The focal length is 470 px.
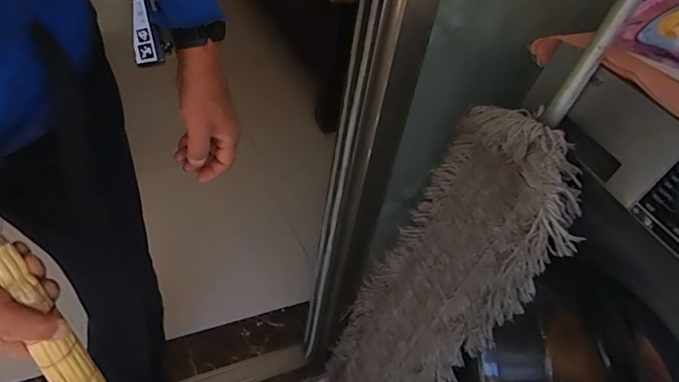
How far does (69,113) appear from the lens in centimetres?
43.4

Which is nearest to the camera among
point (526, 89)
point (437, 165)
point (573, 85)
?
point (573, 85)

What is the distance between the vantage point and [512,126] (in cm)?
60.1

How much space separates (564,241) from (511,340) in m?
0.270

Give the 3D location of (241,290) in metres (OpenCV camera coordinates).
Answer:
(-0.254, 0.254, 1.195)

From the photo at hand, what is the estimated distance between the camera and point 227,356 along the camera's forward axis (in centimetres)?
109.5

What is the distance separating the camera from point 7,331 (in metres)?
0.378

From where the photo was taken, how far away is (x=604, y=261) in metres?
0.581

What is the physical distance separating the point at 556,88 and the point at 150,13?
497 mm

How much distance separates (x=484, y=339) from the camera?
69.7 cm

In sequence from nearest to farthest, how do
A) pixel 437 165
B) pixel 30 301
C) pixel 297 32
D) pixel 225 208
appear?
pixel 30 301 < pixel 437 165 < pixel 225 208 < pixel 297 32

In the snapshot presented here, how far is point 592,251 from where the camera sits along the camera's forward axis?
23.24 inches

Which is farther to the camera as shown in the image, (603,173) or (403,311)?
(403,311)

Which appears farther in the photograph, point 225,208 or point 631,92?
point 225,208

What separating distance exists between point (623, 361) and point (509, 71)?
1.312 ft

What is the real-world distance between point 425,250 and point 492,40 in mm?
332

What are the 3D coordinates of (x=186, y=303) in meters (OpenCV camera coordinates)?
(-0.380, 0.278, 1.142)

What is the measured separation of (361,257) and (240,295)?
1.371 ft

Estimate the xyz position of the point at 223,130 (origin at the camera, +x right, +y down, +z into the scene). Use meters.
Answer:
(-0.129, -0.067, 0.515)

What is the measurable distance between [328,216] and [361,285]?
0.197 meters

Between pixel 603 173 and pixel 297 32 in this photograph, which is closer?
pixel 603 173

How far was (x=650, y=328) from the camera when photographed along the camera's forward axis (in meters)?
0.565

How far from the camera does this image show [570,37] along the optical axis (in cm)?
61.9
